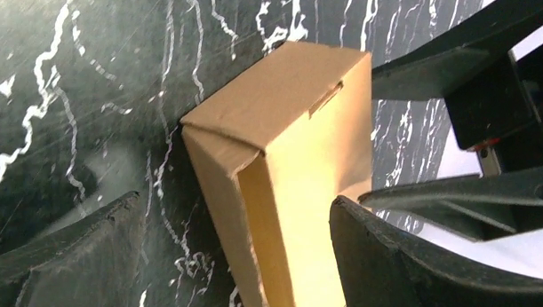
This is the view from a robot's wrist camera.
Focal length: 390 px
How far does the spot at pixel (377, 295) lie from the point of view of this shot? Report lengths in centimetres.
about 9.9 cm
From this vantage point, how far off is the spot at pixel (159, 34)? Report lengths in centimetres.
about 15.5 cm
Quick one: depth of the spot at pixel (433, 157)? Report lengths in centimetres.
about 60.9 cm
